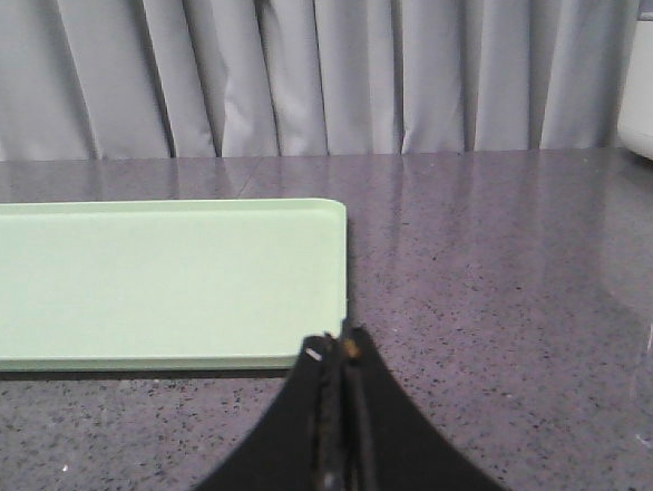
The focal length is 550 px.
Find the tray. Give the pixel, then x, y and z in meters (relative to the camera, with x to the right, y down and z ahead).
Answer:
[154,281], at (-0.124, 0.026, 0.397)

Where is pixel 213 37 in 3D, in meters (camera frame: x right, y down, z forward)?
(-0.148, -0.273, 0.714)

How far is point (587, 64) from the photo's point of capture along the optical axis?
0.69 meters

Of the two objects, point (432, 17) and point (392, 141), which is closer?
point (432, 17)

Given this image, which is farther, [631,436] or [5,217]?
[5,217]

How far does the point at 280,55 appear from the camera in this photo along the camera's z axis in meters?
0.72

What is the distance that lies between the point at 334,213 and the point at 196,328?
8.37 inches

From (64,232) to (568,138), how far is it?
2.043 ft

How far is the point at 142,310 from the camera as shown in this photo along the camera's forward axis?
357 mm

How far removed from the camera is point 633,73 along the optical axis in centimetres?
62.2

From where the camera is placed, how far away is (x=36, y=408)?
274 millimetres

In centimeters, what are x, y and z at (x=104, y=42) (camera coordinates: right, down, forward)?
(-28.6, -26.1, 70.4)

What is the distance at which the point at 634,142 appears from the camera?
624mm

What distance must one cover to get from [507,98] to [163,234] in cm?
47.8

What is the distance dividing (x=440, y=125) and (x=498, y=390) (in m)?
0.52

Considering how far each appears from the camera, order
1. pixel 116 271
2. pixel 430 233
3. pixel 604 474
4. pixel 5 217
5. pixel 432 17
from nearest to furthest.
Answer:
1. pixel 604 474
2. pixel 116 271
3. pixel 430 233
4. pixel 5 217
5. pixel 432 17

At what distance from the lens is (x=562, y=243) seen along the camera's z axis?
441 millimetres

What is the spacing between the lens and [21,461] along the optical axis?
242 mm
